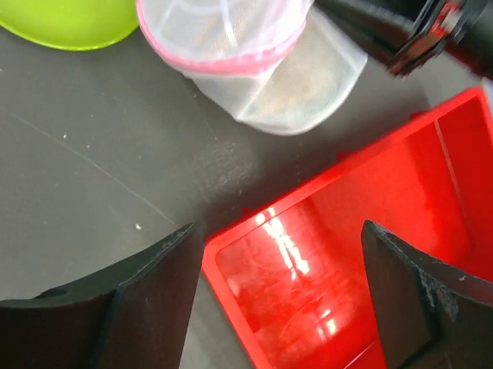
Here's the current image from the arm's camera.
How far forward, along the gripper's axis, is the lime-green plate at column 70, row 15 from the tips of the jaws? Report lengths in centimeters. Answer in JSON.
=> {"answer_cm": 22.9}
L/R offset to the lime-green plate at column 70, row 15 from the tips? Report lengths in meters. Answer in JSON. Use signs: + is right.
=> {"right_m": -0.191}
